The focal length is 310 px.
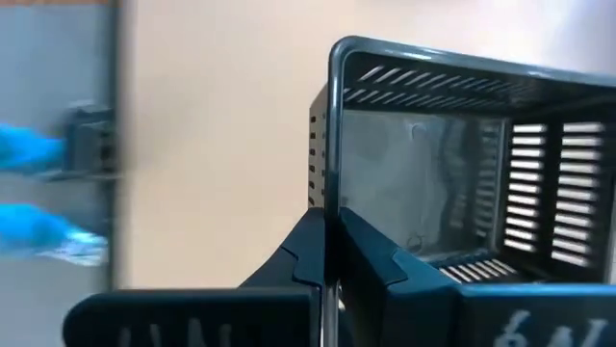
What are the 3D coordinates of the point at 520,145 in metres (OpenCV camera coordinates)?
(0.144, -0.020, 0.209)

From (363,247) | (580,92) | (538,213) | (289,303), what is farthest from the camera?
(538,213)

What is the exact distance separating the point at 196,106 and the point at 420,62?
246 millimetres

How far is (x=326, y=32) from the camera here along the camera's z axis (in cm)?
32.7

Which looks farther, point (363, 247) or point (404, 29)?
point (404, 29)

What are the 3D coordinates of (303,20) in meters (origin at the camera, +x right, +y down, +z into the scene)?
(-0.003, -0.161, 0.327)

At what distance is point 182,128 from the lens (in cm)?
30.6

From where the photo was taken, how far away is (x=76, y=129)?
0.286m

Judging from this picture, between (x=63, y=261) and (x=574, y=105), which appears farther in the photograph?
(x=63, y=261)

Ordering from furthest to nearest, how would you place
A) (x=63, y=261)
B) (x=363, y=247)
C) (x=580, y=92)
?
(x=63, y=261)
(x=580, y=92)
(x=363, y=247)

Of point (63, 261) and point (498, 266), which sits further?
point (63, 261)

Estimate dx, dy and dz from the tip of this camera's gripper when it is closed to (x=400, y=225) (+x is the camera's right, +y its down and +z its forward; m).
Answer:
(0.047, 0.013, 0.082)

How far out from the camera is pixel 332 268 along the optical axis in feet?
0.326

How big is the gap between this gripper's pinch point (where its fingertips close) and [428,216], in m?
0.111

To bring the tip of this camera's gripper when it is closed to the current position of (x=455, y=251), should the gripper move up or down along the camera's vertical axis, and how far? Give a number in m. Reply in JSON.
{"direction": "down", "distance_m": 0.032}

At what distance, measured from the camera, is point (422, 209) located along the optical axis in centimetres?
19.6

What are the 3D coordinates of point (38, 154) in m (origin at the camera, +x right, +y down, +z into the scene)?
(-0.237, -0.017, 0.273)

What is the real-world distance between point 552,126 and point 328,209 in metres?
0.177

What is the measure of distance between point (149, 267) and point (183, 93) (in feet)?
0.558

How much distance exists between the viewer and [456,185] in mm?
203

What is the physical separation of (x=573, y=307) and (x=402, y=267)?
3.3 centimetres

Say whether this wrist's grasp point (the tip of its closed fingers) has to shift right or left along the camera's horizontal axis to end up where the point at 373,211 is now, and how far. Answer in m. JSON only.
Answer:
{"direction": "right", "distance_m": 0.029}

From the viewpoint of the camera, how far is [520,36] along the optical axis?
1.124 feet

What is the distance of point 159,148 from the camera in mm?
302

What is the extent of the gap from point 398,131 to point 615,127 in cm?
11.0

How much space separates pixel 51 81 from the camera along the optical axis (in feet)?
0.989

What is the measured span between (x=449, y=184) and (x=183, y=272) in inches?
9.46
